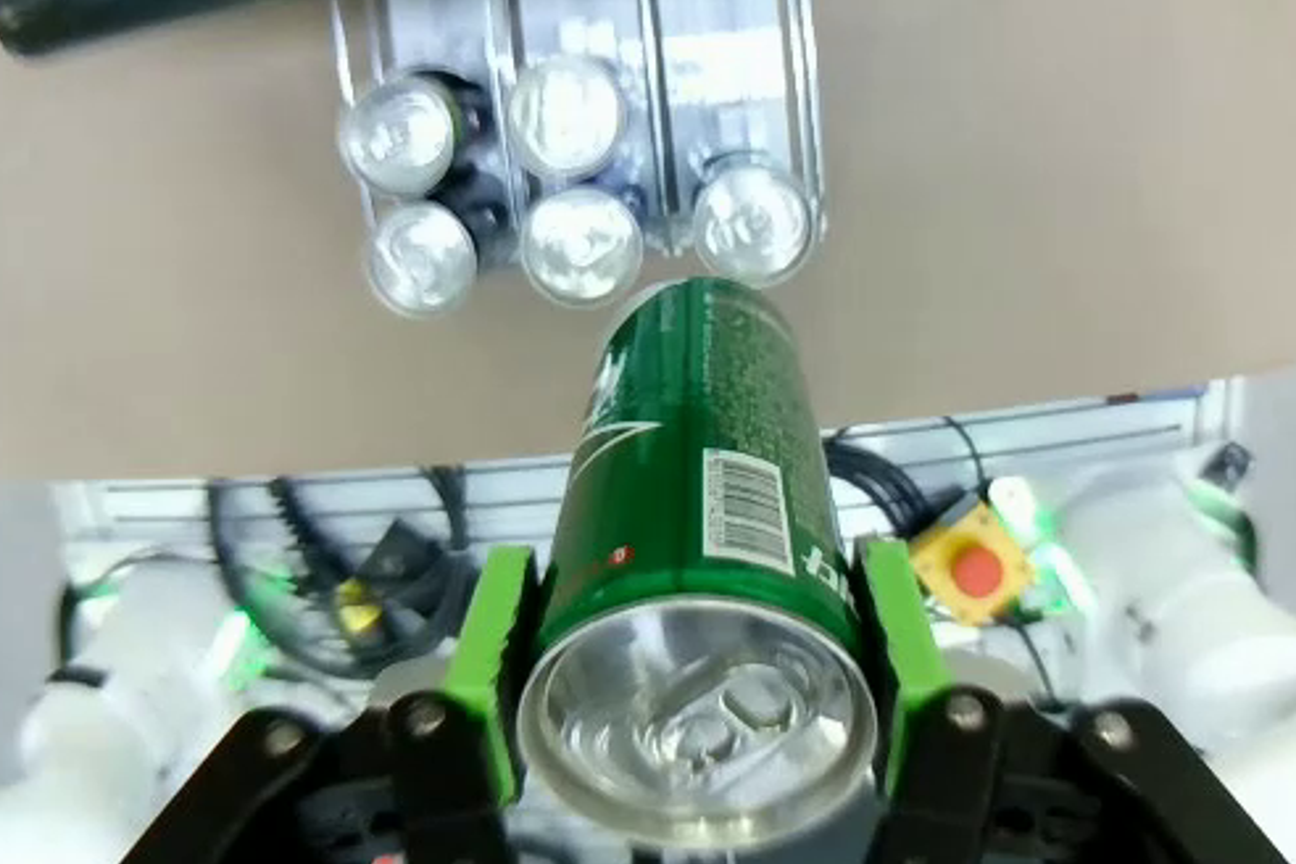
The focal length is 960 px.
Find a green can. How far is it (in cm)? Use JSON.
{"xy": [699, 715], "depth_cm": 11.3}
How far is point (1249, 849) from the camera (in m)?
0.074
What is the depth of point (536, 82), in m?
0.381
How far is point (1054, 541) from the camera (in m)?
0.727
